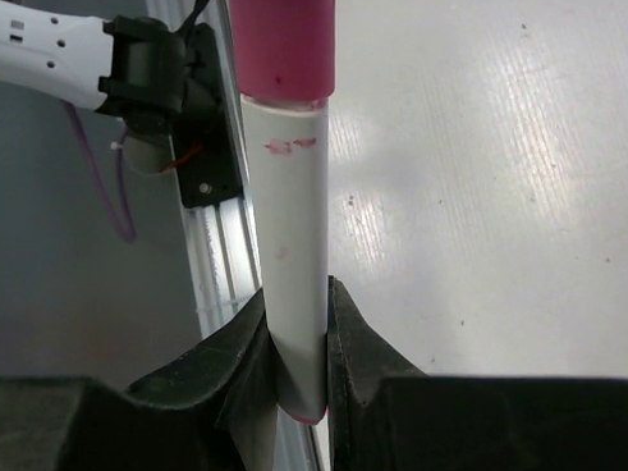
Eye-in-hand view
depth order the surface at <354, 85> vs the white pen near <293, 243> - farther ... The surface at <354, 85>.
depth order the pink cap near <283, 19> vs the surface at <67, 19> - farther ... The surface at <67, 19>.
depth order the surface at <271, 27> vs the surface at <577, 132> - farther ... The surface at <577, 132>.
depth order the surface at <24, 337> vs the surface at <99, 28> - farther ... The surface at <24, 337>.
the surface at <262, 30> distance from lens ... 6.2 centimeters.
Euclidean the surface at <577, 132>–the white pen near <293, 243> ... 40.8 centimeters.
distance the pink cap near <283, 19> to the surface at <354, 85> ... 45.1 centimeters.
